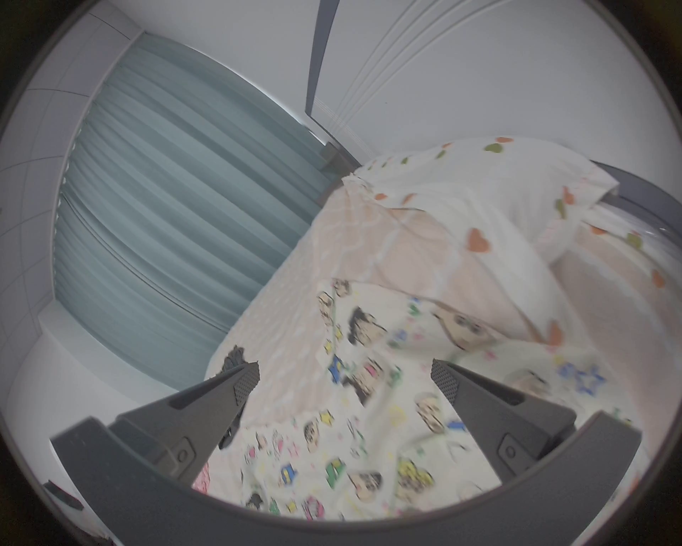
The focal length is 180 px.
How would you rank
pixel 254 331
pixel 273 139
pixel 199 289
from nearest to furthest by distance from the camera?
1. pixel 254 331
2. pixel 273 139
3. pixel 199 289

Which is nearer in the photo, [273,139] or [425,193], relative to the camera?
[425,193]

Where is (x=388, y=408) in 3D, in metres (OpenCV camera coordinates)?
(0.047, 0.135, 0.154)

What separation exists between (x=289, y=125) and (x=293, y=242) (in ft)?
2.79

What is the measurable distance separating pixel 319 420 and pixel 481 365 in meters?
0.24

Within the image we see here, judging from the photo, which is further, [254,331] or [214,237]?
[214,237]

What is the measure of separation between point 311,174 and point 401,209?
1255 millimetres

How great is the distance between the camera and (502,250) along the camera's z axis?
11.7cm

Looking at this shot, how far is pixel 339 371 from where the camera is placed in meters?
0.22

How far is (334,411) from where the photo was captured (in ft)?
0.72

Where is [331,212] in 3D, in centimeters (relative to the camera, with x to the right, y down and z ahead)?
(-2.5, -16.3, 47.6)

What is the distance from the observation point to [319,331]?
36.1 centimetres

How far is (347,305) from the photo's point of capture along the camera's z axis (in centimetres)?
21.4

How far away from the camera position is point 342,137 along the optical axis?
75.7 cm

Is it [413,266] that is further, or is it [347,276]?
[347,276]

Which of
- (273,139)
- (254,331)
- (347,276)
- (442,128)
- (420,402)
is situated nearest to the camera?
(420,402)

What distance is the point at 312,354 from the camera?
34.4 cm

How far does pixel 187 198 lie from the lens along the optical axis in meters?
1.00

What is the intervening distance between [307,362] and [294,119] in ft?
4.68

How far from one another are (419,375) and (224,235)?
1438mm

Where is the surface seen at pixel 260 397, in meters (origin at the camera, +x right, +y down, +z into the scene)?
(-0.217, 0.335, 0.413)

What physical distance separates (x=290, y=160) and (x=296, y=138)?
16.3cm

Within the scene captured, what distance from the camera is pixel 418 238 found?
0.556 ft
